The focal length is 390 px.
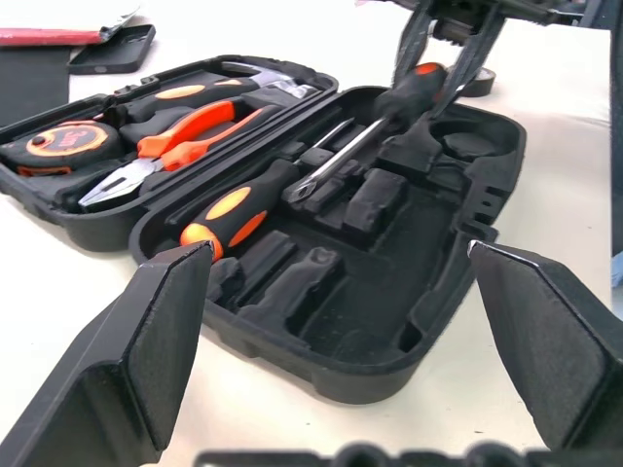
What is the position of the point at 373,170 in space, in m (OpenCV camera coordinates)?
(0.036, -0.038, 0.228)

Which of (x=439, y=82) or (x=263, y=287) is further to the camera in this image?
(x=439, y=82)

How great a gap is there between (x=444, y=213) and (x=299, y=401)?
134 mm

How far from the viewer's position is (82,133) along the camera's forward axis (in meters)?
0.249

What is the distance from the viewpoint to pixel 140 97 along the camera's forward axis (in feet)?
0.991

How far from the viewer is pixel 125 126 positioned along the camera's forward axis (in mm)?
267

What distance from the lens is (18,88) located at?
1.267ft

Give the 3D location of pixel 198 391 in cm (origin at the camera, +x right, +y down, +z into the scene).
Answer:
(-4.4, 6.1, 14.9)

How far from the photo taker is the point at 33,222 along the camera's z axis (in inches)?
8.97

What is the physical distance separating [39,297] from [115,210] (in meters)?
0.054

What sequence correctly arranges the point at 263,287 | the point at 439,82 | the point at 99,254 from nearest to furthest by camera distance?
the point at 263,287 < the point at 99,254 < the point at 439,82

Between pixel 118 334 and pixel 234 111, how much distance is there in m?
0.261

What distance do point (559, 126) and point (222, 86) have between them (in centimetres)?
29.3

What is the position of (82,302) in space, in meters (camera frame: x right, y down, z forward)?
(-0.108, 0.032, 0.181)

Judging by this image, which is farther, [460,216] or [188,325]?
[460,216]

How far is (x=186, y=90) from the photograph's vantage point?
302mm

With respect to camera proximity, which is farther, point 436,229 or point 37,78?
point 37,78

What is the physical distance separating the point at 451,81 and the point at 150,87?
229 millimetres

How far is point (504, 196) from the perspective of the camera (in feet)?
0.676

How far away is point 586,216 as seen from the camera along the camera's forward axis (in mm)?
241

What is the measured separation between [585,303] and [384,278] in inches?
4.75

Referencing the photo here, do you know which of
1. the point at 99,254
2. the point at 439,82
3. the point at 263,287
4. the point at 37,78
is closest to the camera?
the point at 263,287

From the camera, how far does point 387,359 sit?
0.459 feet
